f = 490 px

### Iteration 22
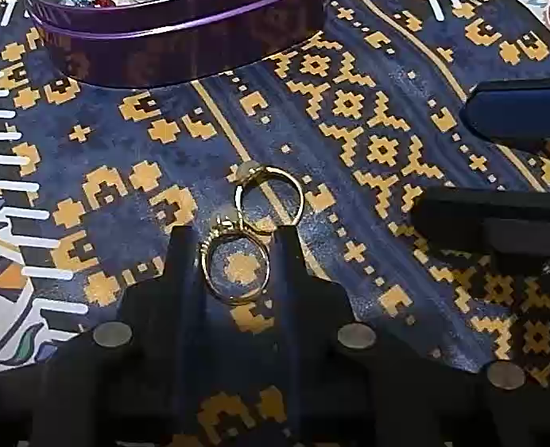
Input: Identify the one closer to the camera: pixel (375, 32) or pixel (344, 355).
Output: pixel (344, 355)
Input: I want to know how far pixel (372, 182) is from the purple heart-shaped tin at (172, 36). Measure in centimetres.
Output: ~7.1 cm

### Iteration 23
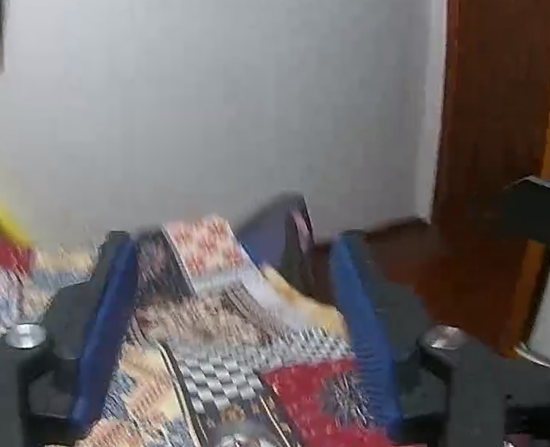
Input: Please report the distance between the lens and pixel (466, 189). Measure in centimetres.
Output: ~213.8 cm
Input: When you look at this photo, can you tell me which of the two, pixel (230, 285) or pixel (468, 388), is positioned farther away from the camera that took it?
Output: pixel (230, 285)
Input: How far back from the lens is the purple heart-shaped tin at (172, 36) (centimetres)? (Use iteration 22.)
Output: ~13.0 cm

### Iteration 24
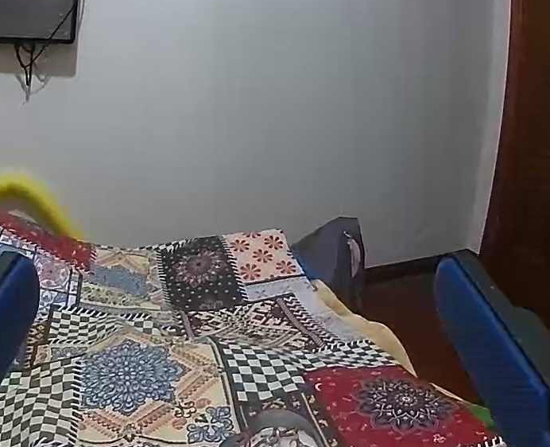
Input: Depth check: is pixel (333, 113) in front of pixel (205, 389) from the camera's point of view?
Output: no
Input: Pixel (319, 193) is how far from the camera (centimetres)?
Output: ~189.8 cm
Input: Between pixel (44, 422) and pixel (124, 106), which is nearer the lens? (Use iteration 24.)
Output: pixel (44, 422)
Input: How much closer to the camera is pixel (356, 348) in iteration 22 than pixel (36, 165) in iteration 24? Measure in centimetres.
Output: 134.9 cm
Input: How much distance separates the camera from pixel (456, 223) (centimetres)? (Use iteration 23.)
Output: ~223.4 cm
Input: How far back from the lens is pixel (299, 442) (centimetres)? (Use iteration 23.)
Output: ~45.8 cm
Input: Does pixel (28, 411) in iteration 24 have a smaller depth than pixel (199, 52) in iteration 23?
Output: yes
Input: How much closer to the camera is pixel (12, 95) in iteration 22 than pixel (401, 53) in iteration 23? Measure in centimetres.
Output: 191.5 cm
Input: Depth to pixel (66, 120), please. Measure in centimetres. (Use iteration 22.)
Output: ~14.0 cm
